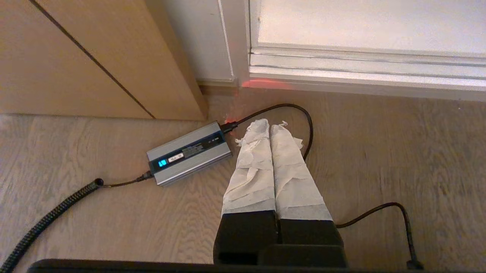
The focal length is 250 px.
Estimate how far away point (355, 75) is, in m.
0.722
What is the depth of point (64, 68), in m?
0.507
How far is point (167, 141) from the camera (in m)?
0.760
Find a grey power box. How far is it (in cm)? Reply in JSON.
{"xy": [179, 157], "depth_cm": 68.7}
